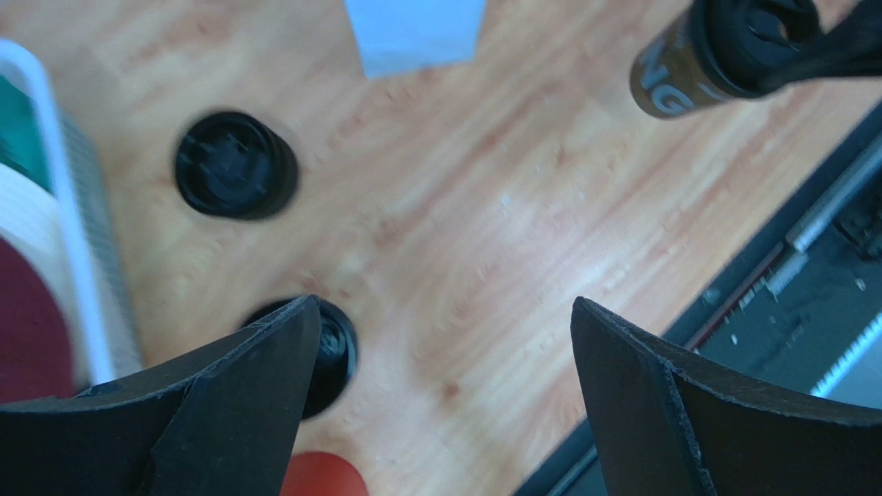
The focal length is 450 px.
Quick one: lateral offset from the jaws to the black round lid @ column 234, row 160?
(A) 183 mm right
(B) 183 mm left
(B) 183 mm left

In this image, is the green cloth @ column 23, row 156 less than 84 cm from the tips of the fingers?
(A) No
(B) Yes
(B) Yes

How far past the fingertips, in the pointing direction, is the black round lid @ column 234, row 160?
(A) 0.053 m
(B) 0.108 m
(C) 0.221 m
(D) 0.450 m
(C) 0.221 m

